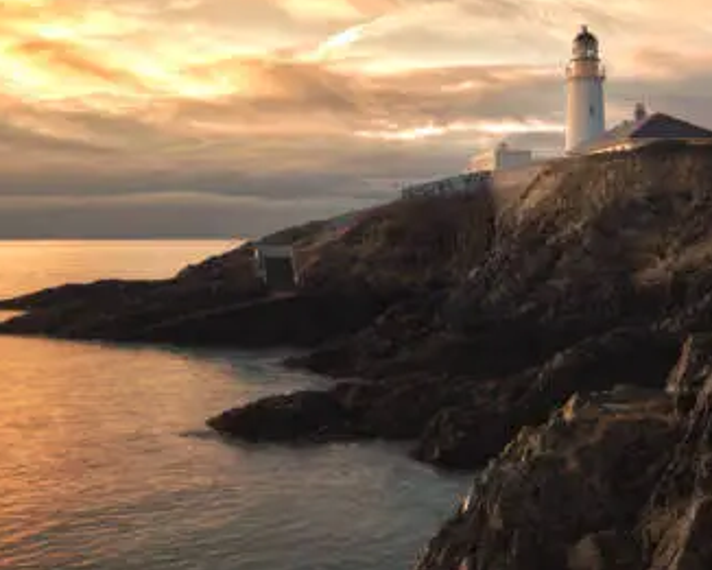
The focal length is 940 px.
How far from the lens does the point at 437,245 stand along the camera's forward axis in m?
73.2

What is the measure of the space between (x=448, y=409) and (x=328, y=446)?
448 centimetres

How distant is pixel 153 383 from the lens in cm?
5040

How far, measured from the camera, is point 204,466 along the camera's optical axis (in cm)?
3133

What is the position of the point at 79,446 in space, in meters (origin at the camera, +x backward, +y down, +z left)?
(-35.43, 5.98, 10.28)

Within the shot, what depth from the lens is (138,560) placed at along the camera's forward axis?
71.9 ft

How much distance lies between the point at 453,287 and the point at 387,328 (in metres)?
9.12

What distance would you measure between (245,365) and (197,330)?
12487mm

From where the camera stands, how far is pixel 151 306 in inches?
2978

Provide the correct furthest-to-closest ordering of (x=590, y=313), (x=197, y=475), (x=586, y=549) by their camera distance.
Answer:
(x=590, y=313) > (x=197, y=475) > (x=586, y=549)

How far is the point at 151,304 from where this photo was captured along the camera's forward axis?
7750 centimetres

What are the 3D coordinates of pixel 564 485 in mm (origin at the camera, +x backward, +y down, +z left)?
(-12311, 2569, -2675)

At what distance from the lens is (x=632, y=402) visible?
13.9m

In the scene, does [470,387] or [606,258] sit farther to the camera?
[606,258]

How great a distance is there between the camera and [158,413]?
1632 inches

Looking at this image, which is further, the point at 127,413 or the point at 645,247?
the point at 645,247

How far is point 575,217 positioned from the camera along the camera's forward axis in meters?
59.1

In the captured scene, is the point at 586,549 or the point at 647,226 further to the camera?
the point at 647,226

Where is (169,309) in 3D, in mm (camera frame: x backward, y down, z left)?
(-74905, 1869, 14812)

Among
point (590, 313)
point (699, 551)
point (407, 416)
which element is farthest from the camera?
point (590, 313)

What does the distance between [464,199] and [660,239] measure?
2479 centimetres

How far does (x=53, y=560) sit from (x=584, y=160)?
2013 inches

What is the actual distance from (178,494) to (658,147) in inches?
1735
